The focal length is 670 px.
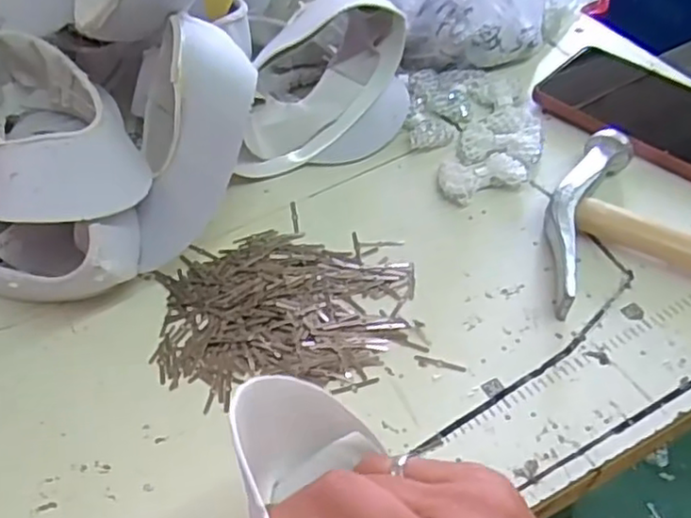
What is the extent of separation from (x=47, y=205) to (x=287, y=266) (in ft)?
0.49

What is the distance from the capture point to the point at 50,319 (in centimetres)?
41.4

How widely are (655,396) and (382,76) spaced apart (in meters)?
0.28

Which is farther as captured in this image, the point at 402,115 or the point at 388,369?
the point at 402,115

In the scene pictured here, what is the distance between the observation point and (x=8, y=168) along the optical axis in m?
0.37

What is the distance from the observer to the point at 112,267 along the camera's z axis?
1.227ft

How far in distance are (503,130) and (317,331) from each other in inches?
8.28

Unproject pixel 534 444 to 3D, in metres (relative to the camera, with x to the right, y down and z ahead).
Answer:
(0.097, 0.097, 0.355)

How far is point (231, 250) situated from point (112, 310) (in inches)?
3.42

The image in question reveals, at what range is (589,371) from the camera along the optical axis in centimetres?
38.2

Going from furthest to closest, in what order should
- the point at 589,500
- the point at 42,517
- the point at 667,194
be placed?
1. the point at 589,500
2. the point at 667,194
3. the point at 42,517

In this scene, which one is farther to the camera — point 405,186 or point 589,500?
point 589,500

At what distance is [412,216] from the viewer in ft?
1.51

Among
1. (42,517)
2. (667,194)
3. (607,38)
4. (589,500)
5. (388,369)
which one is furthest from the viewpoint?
(589,500)

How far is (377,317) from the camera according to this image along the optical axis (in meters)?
0.41

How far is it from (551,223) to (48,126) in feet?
1.13

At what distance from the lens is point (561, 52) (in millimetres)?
572

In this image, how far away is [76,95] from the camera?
1.404ft

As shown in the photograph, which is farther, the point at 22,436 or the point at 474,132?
the point at 474,132

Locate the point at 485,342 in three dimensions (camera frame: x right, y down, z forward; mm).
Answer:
(80, 49, 396)

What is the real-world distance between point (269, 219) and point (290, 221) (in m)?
0.02

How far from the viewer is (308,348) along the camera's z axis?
390mm

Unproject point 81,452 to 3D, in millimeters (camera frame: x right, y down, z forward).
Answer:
(-146, 107, 353)
